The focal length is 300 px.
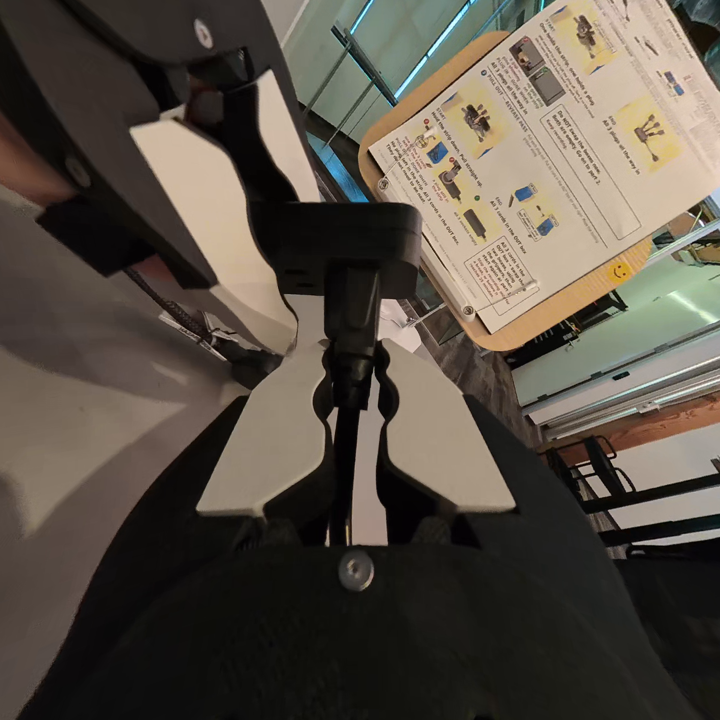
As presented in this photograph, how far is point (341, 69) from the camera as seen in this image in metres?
3.230

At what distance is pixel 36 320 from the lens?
0.579 ft

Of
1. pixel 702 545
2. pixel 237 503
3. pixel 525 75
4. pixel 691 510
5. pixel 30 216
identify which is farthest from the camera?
pixel 691 510

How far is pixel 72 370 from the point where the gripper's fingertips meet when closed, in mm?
171

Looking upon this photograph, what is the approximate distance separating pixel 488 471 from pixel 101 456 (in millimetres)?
200

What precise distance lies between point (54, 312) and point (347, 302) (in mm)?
195

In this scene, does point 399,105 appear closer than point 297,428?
No

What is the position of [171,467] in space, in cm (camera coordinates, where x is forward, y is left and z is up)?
(7.2, 4.5, -2.6)

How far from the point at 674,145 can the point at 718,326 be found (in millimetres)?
4193

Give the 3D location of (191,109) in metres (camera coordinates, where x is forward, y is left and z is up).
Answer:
(0.115, 0.064, 0.095)

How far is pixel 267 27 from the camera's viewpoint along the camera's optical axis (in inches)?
4.36

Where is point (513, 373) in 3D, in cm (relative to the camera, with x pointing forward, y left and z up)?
(468.2, -238.0, -21.2)

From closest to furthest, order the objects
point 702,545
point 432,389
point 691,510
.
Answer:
point 432,389, point 702,545, point 691,510

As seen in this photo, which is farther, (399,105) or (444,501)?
(399,105)

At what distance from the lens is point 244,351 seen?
9.89 inches

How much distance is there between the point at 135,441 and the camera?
0.182 meters

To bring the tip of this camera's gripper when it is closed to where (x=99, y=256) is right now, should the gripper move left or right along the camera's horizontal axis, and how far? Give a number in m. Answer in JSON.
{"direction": "left", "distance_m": 0.083}

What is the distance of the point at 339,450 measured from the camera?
0.110 m

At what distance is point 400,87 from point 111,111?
578.1 cm

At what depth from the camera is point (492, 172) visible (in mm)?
371

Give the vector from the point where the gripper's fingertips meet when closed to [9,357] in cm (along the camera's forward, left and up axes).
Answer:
(1.5, 18.5, -0.5)

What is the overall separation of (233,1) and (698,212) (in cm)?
478.5

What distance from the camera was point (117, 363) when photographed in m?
0.195

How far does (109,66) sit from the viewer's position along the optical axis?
66 millimetres

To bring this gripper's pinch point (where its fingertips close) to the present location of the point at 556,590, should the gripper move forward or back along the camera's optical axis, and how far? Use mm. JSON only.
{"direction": "back", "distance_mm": 94}

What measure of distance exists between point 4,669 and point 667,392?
16.483ft

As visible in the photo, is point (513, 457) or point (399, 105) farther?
point (399, 105)
